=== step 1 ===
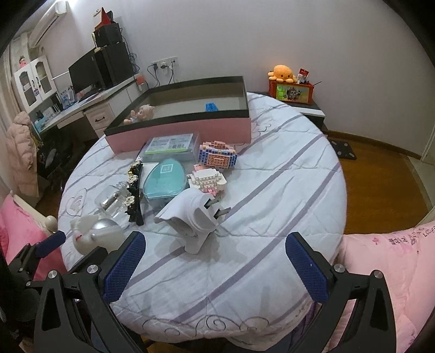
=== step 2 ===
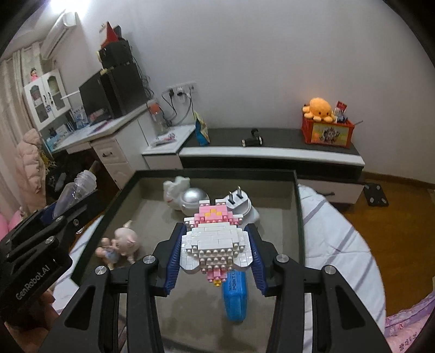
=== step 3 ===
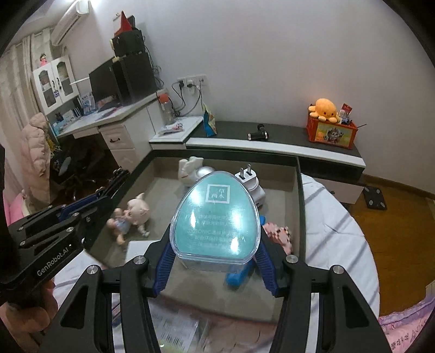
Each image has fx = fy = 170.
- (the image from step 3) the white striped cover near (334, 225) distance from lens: 199mm
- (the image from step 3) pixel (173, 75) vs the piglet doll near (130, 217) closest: the piglet doll near (130, 217)
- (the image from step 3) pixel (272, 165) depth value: 262mm
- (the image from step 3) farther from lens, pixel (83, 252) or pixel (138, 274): pixel (83, 252)
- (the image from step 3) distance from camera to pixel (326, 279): 60mm
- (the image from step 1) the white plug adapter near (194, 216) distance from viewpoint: 138mm
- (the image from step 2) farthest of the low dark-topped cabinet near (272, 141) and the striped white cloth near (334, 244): the low dark-topped cabinet
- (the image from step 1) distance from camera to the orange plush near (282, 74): 889mm
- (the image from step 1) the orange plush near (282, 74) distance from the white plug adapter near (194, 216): 1194mm
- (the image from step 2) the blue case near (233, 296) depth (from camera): 149mm
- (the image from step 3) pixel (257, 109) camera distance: 1089mm
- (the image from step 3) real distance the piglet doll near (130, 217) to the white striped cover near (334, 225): 306mm
